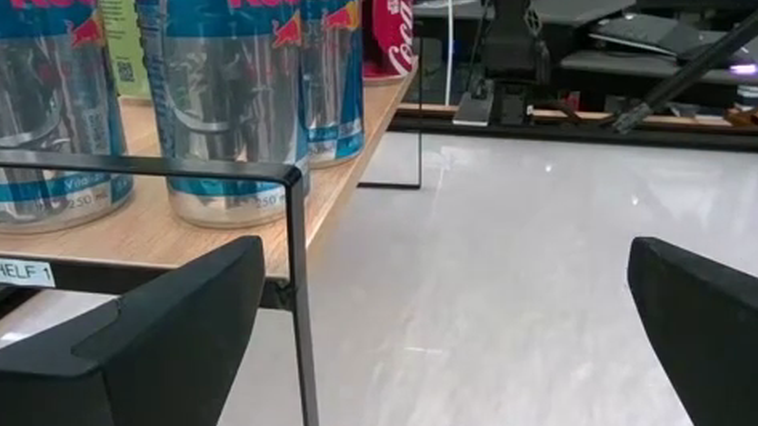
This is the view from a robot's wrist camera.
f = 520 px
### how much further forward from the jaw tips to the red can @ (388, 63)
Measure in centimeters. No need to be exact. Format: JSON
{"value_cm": 28}

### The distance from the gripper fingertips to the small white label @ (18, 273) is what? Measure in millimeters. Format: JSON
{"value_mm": 140}

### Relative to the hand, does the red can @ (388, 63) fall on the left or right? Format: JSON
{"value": "left"}

